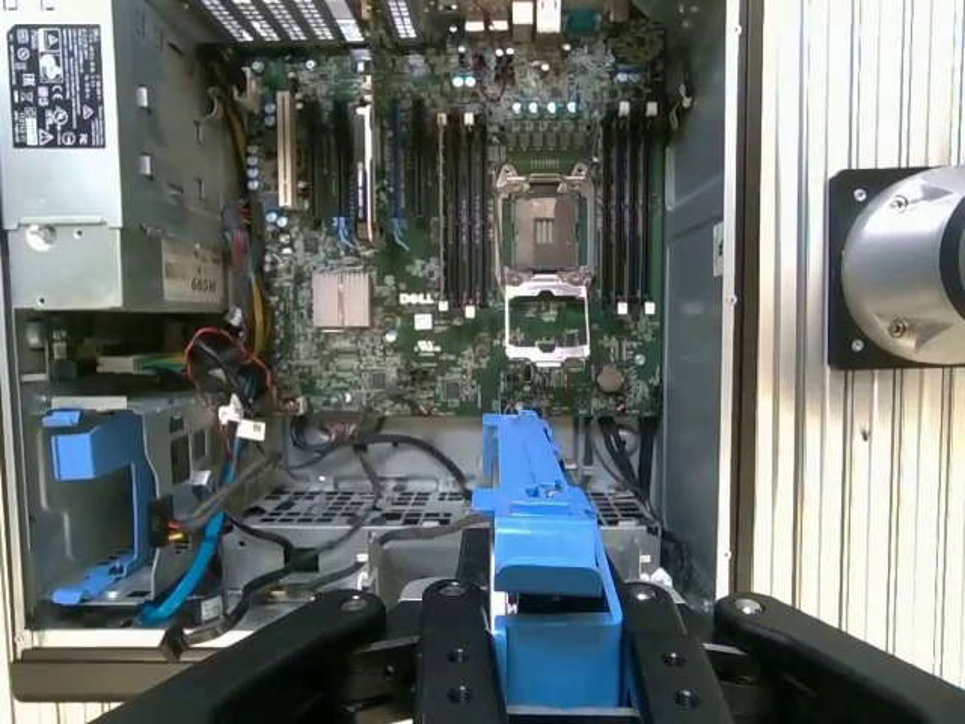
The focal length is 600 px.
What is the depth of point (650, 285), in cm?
46.3
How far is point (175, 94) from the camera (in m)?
0.379
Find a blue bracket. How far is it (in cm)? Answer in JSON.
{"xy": [561, 659], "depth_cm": 10.2}
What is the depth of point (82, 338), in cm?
37.6
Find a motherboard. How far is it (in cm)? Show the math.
Location: (457, 192)
Endpoints: (255, 213), (661, 213)
Size in pixels = 661 - 255 = 406 px
True size ≈ 31.6 cm
Depth = focal length · true size / size in pixels = 600 · 31.6 / 406 = 46.7 cm
